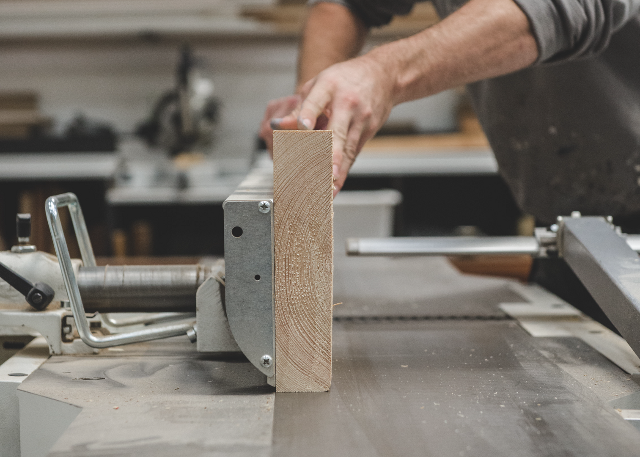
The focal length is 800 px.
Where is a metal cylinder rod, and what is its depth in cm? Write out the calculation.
Position in the image: (444, 246)
Opposite edges: (346, 246), (538, 246)
Apparent span = 538 - 346 = 192 px
Actual span: about 19.6 cm
Depth = focal length * actual span / apparent span = 800 * 19.6 / 192 = 81.7 cm
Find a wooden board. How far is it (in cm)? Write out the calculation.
Position in the image: (302, 257)
Opposite edges: (302, 130), (304, 389)
Apparent span = sqrt((304 - 302)^2 + (389 - 130)^2) = 259 px
Actual span: about 19.3 cm
Depth = focal length * actual span / apparent span = 800 * 19.3 / 259 = 59.6 cm
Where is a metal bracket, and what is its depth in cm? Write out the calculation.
Position in the image: (251, 268)
Opposite edges: (249, 174), (270, 383)
Apparent span = sqrt((270 - 249)^2 + (383 - 174)^2) = 210 px
Actual span: about 15.7 cm
Depth = focal length * actual span / apparent span = 800 * 15.7 / 210 = 59.8 cm
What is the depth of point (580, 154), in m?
0.936
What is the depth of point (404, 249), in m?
0.810
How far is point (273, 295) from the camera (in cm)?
59.5
